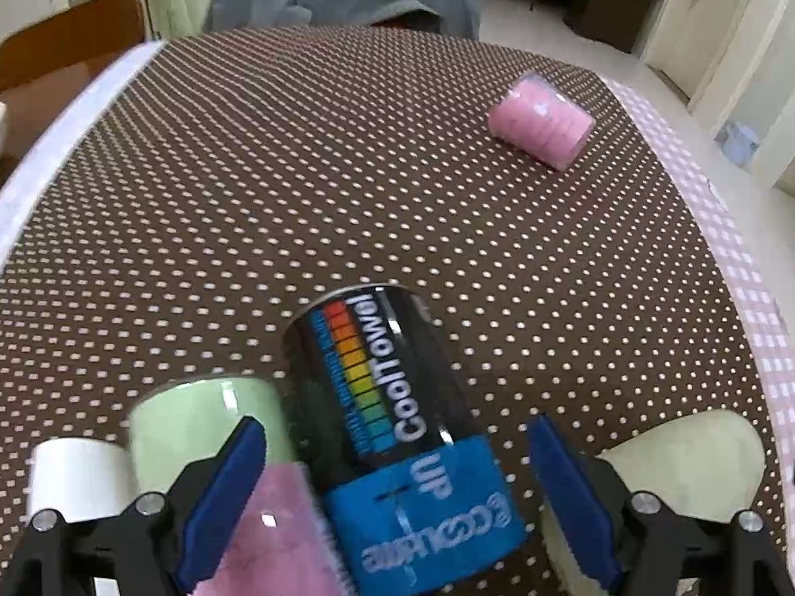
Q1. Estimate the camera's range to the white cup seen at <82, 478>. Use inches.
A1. 4.4 inches.

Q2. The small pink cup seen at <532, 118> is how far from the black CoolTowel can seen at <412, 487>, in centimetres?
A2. 27.0 centimetres.

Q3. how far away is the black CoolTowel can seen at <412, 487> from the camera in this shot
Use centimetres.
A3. 11.6 centimetres.

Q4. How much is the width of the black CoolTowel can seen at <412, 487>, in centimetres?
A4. 5.9 centimetres.

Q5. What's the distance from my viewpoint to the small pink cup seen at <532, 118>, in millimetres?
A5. 268 millimetres.

